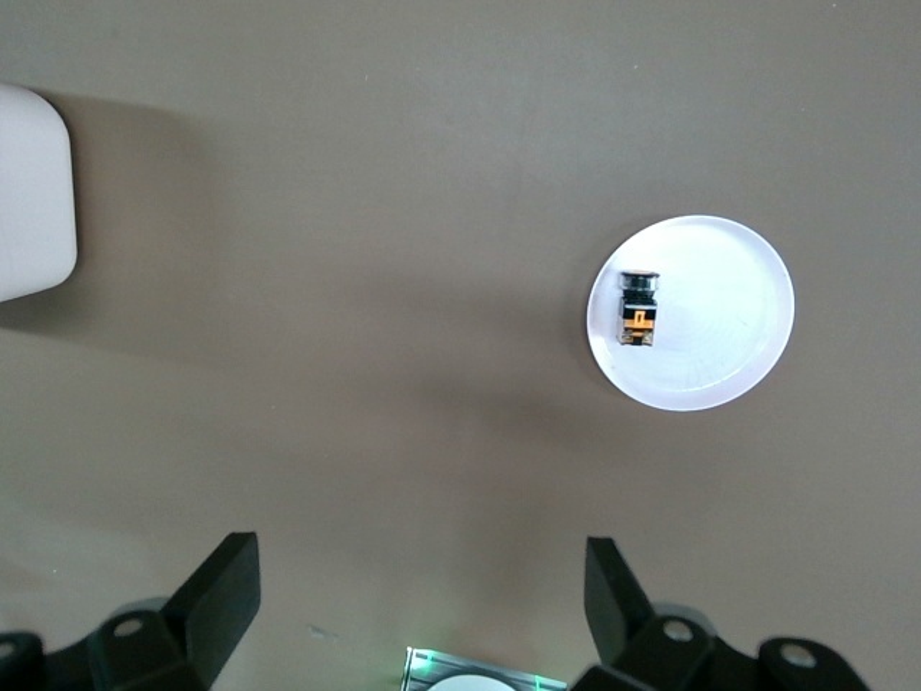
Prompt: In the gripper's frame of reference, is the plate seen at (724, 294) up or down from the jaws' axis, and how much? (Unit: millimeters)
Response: up 68

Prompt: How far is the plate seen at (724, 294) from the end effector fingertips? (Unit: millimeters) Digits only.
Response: 450

